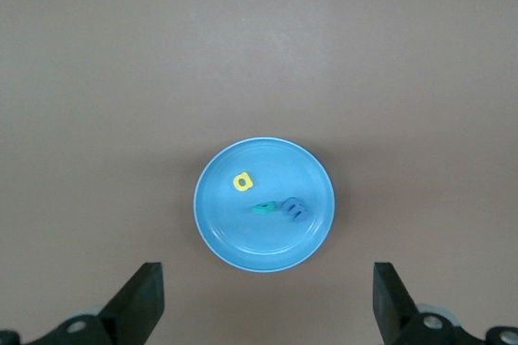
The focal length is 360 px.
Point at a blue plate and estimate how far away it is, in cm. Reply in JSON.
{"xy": [256, 242], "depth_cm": 53.3}
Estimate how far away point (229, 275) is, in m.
0.546
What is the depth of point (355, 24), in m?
0.513
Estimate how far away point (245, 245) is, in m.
0.531
